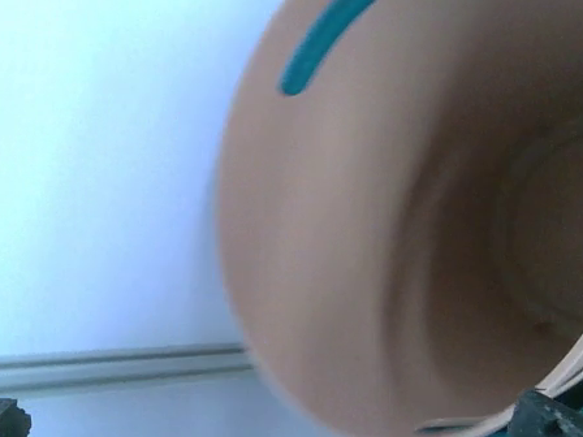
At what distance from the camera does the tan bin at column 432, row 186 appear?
Approximately 39 cm
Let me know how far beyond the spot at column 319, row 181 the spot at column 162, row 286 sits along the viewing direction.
Approximately 15 cm
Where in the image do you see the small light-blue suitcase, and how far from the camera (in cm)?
Not in the image
